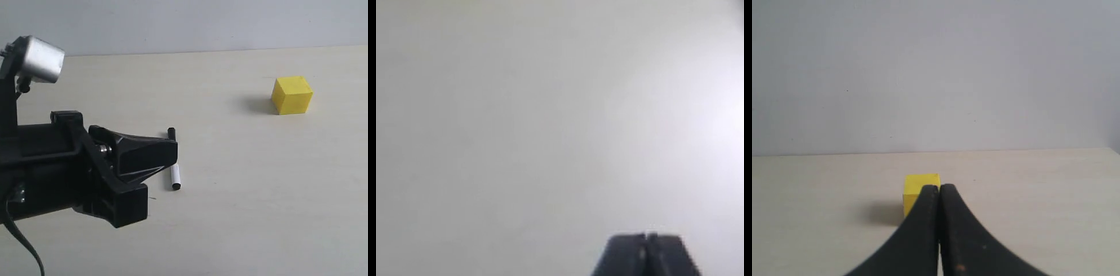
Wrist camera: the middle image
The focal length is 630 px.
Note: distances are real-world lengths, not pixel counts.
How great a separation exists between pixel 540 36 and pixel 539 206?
16.9cm

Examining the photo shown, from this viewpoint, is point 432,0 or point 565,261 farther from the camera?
point 432,0

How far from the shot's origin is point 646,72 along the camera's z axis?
55.7cm

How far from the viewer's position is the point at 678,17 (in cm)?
63.5

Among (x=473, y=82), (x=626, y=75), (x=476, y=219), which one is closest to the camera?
(x=476, y=219)

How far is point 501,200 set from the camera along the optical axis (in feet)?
1.37

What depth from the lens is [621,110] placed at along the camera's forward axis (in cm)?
51.4

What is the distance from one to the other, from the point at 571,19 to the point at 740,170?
19.8cm

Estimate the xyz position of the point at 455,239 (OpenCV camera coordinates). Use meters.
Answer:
(-0.060, 0.059, 0.389)

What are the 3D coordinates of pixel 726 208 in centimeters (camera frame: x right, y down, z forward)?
(12.9, 5.5, 48.6)

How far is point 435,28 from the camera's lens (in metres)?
0.50

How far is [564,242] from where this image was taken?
413 mm

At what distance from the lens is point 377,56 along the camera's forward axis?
0.46m

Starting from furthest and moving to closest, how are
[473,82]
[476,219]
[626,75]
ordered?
1. [626,75]
2. [473,82]
3. [476,219]

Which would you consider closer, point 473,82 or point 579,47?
point 473,82

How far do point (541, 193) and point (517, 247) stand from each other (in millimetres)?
46

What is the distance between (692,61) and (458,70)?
23.3 cm

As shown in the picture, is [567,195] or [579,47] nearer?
[567,195]

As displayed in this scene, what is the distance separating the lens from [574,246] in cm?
41.4

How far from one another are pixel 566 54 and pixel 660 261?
43.9 cm

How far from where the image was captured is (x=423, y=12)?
0.50m

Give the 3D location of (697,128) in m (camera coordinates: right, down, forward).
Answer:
(0.118, -0.007, 0.534)

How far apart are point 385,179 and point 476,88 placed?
0.340 ft
